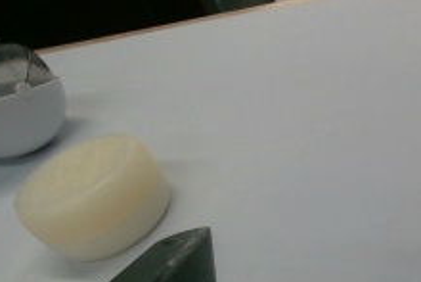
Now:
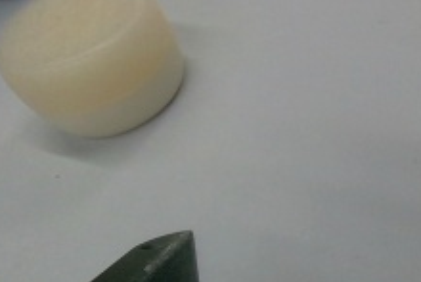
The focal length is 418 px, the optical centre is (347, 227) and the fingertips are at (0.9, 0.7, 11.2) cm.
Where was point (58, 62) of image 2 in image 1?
[65, 201]
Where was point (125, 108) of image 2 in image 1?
[120, 230]
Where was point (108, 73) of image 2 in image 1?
[105, 204]
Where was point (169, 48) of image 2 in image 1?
[157, 178]
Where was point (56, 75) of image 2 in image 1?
[63, 211]
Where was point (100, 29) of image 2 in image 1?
[100, 171]
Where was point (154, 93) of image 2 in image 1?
[144, 215]
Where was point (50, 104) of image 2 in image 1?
[59, 236]
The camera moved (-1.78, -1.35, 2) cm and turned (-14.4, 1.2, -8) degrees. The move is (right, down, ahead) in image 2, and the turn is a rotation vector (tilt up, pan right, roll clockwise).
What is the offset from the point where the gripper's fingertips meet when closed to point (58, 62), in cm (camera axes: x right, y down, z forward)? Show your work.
In image 1: (65, 201)
Lens distortion: small
With the camera's turn undone = (65, 201) rotated by (14.4, -1.2, 8) degrees = (48, 47)
Disparity in y = 47 - 62 = -15 px
Pixels from centre = 47 - 227 = -180 px
Depth = (focal length * move down - pixels from centre * move ahead) / disparity = (418 * (-1.35) - (-180) * 2) / (-15) = (-564.3 - (-360)) / (-15) = -204.3 / (-15) = 13.6 cm
Right of the camera = (x - centre x) * depth / focal length = (58 - 347) * 13.6 / 418 = -9.4 cm
Down from the camera = (y - centre y) * depth / focal length = (62 - 227) * 13.6 / 418 = -5.4 cm
Offset = (right, down, depth) - fingertips = (-9.4, -5.4, 13.6) - (0.9, 0.7, 11.2) = (-10.3, -6.1, 2.4) cm
Is that point where the fingertips would close? no
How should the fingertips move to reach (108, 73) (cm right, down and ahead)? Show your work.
In image 1: (105, 204)
Lens distortion: small
With the camera's turn undone = (105, 204) rotated by (14.4, -1.2, 8) degrees = (92, 57)
Disparity in x = 92 - 108 = -16 px
Pixels from centre = 92 - 347 = -255 px
Depth = (focal length * move right - pixels from centre * move ahead) / disparity = (418 * (-1.78) - (-255) * 2) / (-16) = (-744.04 - (-510)) / (-16) = -234.04 / (-16) = 14.6 cm
Right of the camera ≈ -8.5 cm
Down from the camera ≈ -5.5 cm
Offset = (right, down, depth) - fingertips = (-8.5, -5.5, 14.6) - (0.9, 0.7, 11.2) = (-9.4, -6.2, 3.4) cm
Is that point where the fingertips would close? no
